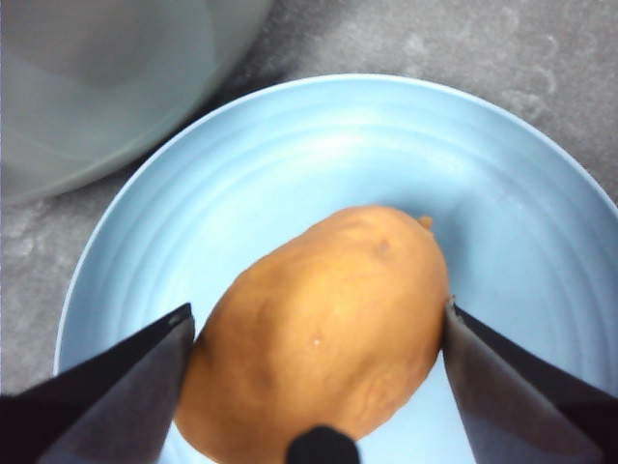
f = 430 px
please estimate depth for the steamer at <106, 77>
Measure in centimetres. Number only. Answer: 14.3
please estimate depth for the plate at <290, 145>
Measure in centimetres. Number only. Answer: 17.2
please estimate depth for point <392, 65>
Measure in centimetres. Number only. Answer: 18.5
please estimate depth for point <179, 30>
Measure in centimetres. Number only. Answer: 13.7
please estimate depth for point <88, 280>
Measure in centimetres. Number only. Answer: 16.2
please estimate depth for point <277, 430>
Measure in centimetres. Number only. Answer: 9.7
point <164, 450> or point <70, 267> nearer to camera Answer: point <164, 450>
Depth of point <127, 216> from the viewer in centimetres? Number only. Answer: 16.5
